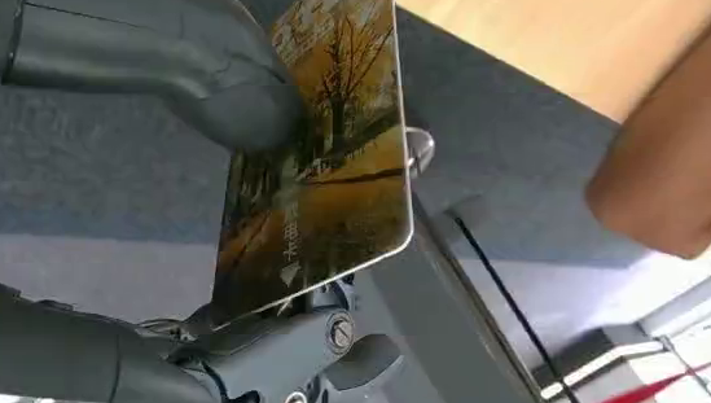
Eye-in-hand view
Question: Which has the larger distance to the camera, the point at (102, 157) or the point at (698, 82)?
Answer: The point at (102, 157), I'd say.

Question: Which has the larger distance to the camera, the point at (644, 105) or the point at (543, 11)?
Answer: The point at (644, 105), I'd say.

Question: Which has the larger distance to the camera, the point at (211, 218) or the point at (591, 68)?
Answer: The point at (211, 218), I'd say.

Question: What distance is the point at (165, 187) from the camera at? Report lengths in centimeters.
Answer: The camera is 138.7 cm from the point at (165, 187).

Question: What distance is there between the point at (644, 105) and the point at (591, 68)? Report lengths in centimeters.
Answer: That's roughly 8.6 cm.

